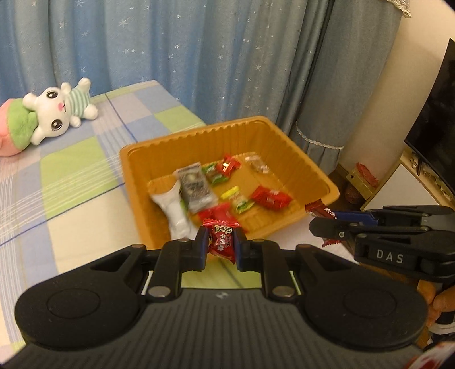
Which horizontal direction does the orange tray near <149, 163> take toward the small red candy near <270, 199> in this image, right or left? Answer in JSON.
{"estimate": "right"}
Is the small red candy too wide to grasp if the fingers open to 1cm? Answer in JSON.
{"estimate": true}
